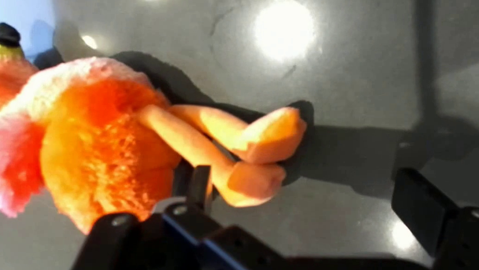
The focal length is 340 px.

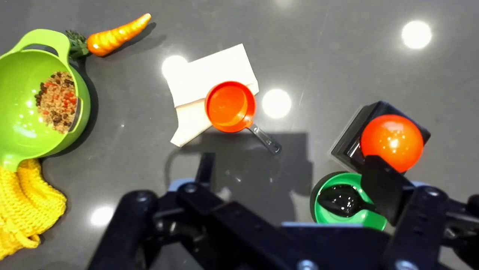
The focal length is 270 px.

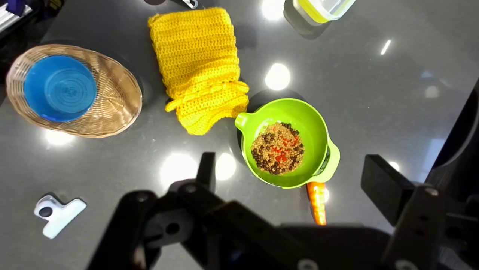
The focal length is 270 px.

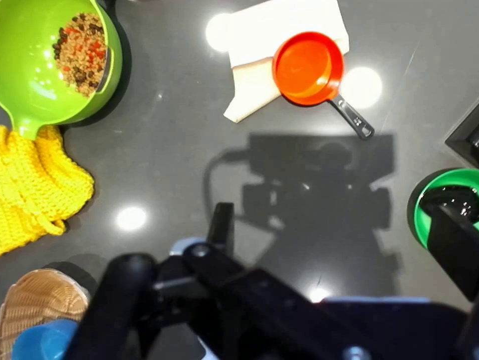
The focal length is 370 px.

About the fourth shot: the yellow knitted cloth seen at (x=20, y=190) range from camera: 56.9cm
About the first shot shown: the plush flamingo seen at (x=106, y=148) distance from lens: 15.7cm
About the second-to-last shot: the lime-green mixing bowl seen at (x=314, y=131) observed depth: 63.8cm
